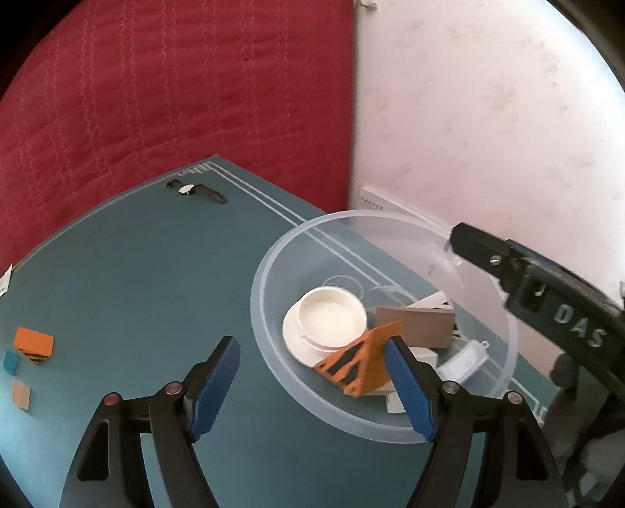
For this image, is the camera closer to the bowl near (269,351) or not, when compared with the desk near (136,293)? Yes.
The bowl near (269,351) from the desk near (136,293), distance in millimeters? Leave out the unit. 177
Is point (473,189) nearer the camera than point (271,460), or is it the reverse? point (271,460)
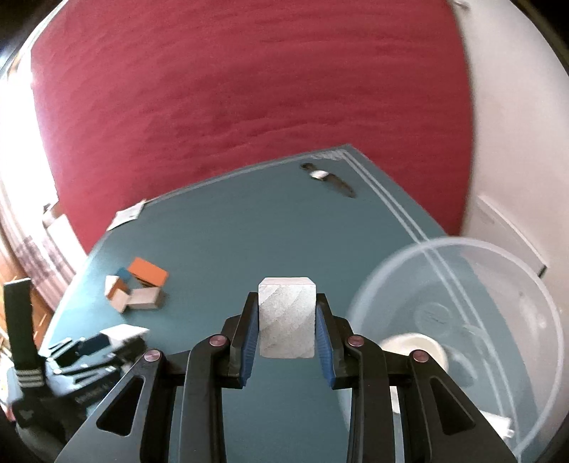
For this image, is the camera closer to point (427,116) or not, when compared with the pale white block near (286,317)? No.
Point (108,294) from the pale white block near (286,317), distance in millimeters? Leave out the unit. 306
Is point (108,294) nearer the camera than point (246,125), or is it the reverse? point (108,294)
